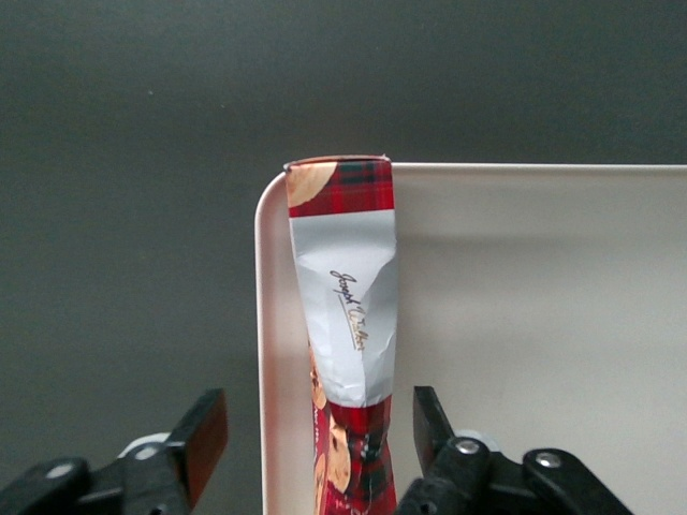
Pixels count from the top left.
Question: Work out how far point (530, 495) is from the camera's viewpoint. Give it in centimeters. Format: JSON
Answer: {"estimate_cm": 9.7}

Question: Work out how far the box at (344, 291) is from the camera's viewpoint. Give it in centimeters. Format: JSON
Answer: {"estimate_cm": 15.9}

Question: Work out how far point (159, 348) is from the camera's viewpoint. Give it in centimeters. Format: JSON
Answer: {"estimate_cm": 23.3}

